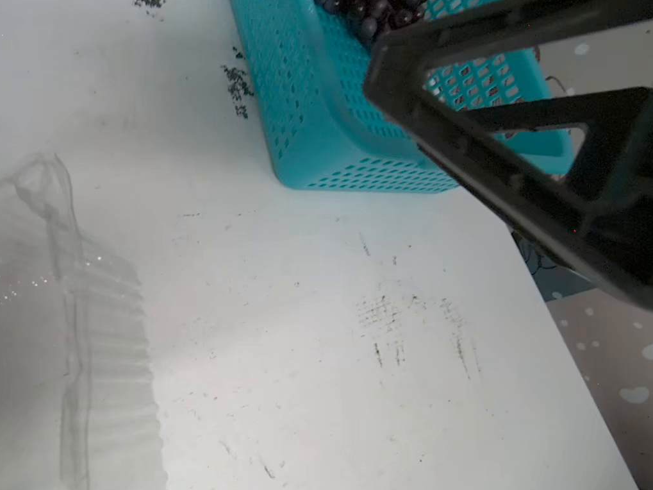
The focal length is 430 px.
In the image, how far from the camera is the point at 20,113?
23.7 cm

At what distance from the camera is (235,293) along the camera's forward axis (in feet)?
0.936

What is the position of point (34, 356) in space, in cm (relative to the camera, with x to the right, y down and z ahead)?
(-15.1, 5.4, 19.4)

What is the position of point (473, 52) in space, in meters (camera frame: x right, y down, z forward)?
(0.032, -0.041, 0.115)

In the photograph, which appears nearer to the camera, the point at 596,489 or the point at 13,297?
the point at 13,297

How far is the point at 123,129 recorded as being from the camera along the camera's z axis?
278 millimetres

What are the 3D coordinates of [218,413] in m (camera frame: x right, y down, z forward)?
(-0.066, 0.095, 0.246)

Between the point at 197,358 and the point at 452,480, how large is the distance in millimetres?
219

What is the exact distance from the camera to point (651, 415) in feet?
1.720

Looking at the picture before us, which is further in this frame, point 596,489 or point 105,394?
point 596,489

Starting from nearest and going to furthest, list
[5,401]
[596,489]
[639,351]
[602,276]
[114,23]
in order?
1. [602,276]
2. [5,401]
3. [114,23]
4. [596,489]
5. [639,351]

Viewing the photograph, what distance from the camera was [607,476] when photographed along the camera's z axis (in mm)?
464

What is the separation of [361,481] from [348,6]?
0.407 m

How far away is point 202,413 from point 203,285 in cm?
7.6

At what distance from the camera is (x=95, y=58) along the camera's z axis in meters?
0.286

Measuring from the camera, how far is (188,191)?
292 mm

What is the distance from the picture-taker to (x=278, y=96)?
0.323 m

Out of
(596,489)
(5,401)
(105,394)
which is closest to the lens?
(5,401)

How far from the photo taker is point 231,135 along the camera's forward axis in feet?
1.102

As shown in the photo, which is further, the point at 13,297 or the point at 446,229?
the point at 446,229

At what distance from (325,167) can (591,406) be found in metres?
0.383

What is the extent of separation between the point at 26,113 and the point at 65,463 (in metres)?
0.194

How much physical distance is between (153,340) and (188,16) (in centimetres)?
25.8
